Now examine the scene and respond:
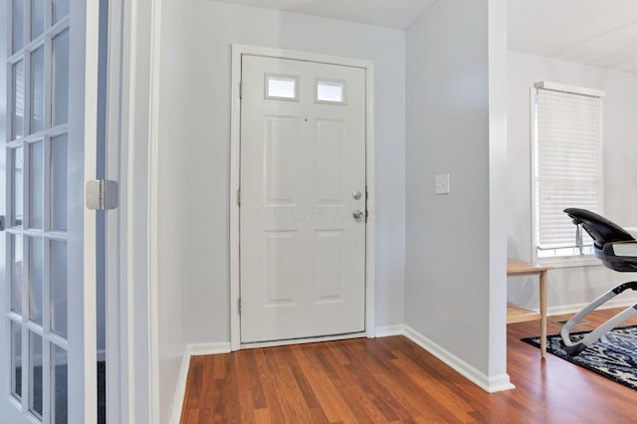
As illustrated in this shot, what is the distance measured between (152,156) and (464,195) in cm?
171

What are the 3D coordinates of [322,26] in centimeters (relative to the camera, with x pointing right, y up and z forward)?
(3, 139, 244)

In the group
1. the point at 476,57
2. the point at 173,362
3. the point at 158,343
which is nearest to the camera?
the point at 158,343

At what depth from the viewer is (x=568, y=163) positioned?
311 centimetres

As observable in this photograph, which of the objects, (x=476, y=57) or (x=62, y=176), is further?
(x=476, y=57)

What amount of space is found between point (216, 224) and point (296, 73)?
1232mm

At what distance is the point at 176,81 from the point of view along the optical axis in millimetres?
1670

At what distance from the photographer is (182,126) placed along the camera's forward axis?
1.95 metres

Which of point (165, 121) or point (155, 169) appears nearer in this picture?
point (155, 169)

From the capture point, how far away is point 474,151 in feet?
6.29

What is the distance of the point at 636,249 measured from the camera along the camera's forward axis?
6.04ft

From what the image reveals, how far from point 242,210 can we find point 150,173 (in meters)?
1.23

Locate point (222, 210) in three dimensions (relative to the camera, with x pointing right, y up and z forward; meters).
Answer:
(-0.67, 0.01, 2.27)

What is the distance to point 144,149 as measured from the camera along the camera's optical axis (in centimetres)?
104

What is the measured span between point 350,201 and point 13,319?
1936 millimetres

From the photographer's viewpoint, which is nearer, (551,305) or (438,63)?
(438,63)

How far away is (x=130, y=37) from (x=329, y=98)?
5.38 feet

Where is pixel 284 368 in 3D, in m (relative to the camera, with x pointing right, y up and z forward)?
(-0.21, -0.97, 2.03)

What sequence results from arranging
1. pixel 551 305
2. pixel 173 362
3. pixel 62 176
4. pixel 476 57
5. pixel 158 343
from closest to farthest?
pixel 62 176
pixel 158 343
pixel 173 362
pixel 476 57
pixel 551 305

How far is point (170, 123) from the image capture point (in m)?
1.49

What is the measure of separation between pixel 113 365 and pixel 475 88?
214 centimetres

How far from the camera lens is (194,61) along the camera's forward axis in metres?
2.22

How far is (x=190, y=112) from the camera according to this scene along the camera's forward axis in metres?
2.20
